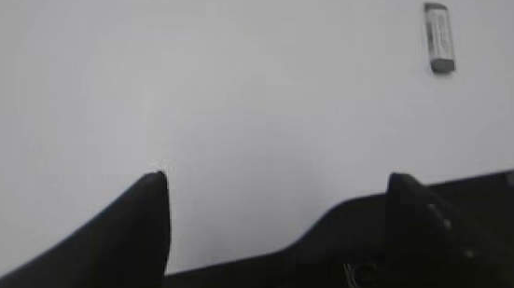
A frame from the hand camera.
fingertip distance (the eraser): 0.29 metres
